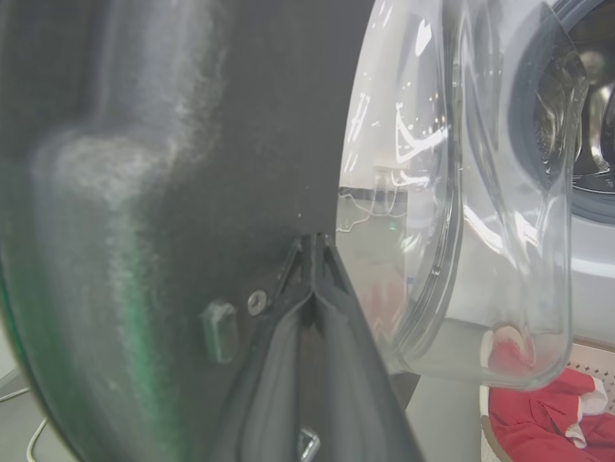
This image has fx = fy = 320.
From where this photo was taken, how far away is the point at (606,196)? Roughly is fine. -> 0.41 m
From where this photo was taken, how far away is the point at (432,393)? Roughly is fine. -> 0.58 m
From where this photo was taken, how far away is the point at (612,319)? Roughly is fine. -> 0.46 m
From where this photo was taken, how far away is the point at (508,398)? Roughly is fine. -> 0.44 m
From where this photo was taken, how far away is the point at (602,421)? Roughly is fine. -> 0.43 m
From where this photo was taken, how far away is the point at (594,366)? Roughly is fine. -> 0.44 m
